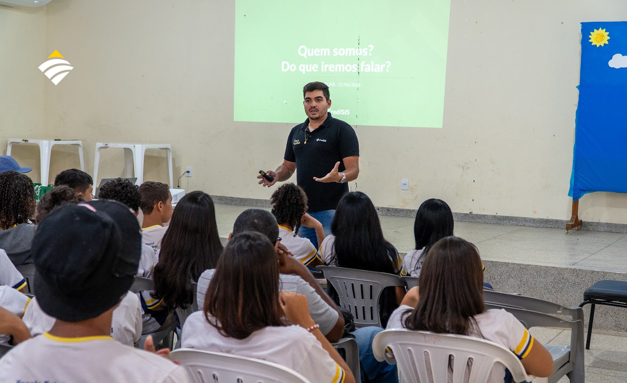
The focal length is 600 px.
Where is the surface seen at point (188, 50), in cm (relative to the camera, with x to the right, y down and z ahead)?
(-153, -173, 738)

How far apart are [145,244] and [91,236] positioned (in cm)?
190

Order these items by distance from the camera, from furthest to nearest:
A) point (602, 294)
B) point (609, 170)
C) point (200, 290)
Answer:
point (609, 170) → point (602, 294) → point (200, 290)

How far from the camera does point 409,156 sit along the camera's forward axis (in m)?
6.59

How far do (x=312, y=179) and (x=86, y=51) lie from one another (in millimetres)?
5337

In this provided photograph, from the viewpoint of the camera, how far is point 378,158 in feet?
22.0

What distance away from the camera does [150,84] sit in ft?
24.9

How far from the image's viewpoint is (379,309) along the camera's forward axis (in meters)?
2.75

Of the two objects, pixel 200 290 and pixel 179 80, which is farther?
pixel 179 80

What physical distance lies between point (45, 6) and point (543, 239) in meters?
6.87

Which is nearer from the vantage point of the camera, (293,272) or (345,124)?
(293,272)

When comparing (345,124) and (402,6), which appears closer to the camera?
(345,124)

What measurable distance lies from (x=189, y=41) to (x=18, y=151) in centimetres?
278

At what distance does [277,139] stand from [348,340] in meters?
5.19

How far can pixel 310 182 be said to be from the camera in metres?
3.83

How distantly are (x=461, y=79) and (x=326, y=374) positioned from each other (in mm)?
5227

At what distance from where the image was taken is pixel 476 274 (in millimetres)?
1797

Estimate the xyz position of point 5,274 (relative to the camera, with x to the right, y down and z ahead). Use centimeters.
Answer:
(-100, 27, 196)

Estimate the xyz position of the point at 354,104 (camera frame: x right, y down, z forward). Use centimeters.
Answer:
(45, -96, 666)

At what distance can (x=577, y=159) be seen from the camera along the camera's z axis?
5617mm

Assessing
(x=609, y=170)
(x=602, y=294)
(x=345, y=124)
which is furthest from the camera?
(x=609, y=170)

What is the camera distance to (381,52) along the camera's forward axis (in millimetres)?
6500

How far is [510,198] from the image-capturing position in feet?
20.4
